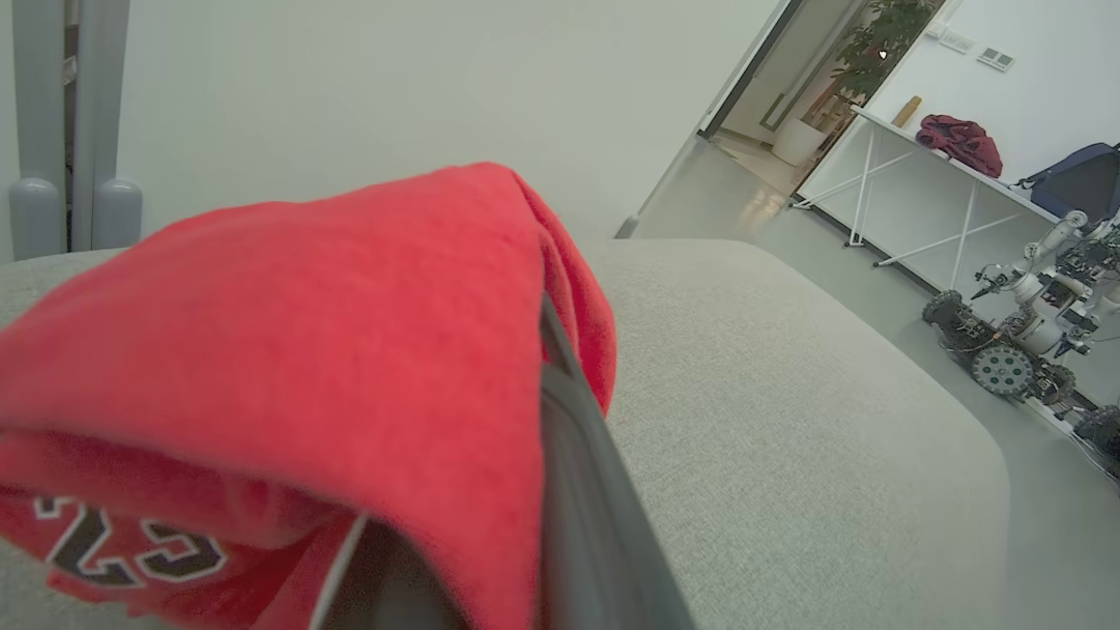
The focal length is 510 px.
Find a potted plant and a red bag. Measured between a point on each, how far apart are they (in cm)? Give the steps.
Potted plant: pixel (884, 41), depth ≈ 346.0 cm
Red bag: pixel (959, 143), depth ≈ 272.9 cm
Difference across the image ≈ 94.5 cm
Depth difference = 346.0 − 272.9 = 73.1 cm
Straight-line distance = √(difference across the image² + depth difference²) = √(94.5² + 73.1²) = 119.5 cm
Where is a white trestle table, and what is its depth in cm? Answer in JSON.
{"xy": [866, 181], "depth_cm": 314.9}
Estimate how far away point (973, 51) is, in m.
2.902
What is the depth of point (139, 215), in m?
0.541
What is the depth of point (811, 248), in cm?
278.4
